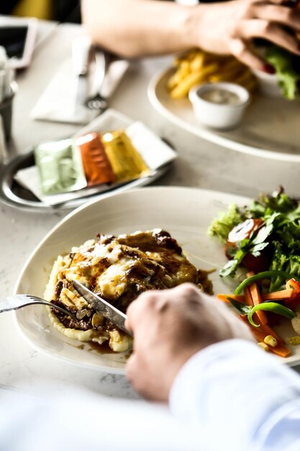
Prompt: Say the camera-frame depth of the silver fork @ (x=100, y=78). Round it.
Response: 118cm

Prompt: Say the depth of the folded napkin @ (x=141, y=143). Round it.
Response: 104cm

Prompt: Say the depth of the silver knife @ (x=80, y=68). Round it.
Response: 116cm

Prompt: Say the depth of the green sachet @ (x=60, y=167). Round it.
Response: 100cm

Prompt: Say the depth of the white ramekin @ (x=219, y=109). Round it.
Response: 106cm

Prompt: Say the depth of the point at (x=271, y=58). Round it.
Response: 113cm

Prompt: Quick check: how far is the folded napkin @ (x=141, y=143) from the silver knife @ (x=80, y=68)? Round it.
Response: 19cm

